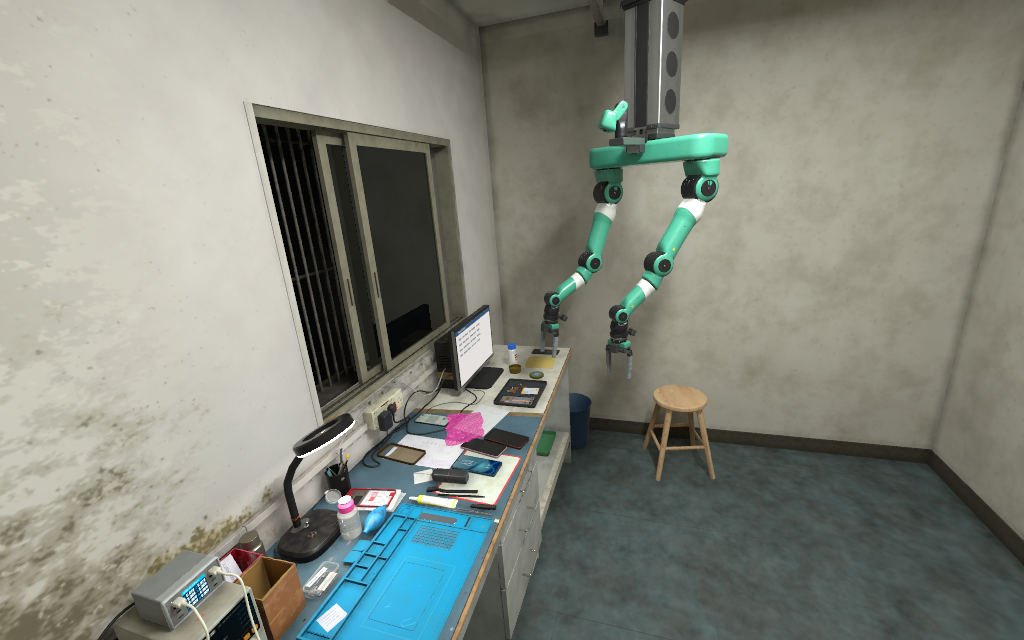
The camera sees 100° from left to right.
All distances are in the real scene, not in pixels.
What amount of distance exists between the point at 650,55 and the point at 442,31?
3.551ft

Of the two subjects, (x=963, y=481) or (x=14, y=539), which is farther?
(x=963, y=481)

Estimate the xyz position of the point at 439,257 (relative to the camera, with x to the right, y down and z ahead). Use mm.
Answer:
(-357, -308, 2114)

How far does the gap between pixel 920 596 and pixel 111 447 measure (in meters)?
2.68

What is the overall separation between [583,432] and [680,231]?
5.281ft

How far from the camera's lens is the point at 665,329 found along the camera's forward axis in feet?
8.73

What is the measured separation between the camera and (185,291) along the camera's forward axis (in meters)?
0.95

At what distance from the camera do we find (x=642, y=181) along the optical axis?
2.45 meters

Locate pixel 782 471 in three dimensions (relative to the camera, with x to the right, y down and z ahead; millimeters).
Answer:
(1550, 868, 2460)

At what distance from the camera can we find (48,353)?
736 millimetres

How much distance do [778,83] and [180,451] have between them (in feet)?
9.14

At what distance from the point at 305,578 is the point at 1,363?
0.76m

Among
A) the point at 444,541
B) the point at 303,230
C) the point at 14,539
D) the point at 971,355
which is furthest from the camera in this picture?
the point at 303,230

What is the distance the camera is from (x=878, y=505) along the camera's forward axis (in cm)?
216.7

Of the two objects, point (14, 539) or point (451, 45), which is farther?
point (451, 45)

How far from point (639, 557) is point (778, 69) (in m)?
2.44

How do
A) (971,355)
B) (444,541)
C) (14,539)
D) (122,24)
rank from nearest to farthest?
1. (14,539)
2. (122,24)
3. (444,541)
4. (971,355)

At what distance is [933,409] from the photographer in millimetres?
2353

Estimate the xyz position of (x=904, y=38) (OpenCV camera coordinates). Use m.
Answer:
(1.777, -1.275, 1.944)

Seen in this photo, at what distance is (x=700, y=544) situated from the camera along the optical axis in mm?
2015

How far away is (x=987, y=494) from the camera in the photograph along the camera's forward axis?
201.0cm

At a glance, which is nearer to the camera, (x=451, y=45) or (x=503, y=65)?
(x=451, y=45)

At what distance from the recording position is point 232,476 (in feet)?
3.51
